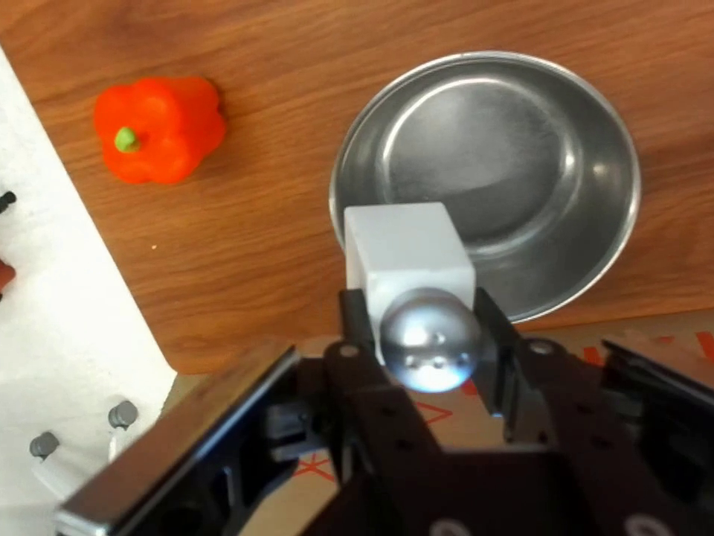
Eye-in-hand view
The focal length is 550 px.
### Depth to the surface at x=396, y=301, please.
15.3 centimetres

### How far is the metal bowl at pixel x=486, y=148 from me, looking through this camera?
26.0 centimetres

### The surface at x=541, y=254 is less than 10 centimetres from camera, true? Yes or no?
no

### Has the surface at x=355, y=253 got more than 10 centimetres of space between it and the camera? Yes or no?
yes

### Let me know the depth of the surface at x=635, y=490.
7.9 centimetres

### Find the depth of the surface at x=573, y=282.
24.1 centimetres

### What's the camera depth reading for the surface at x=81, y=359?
145.8 centimetres

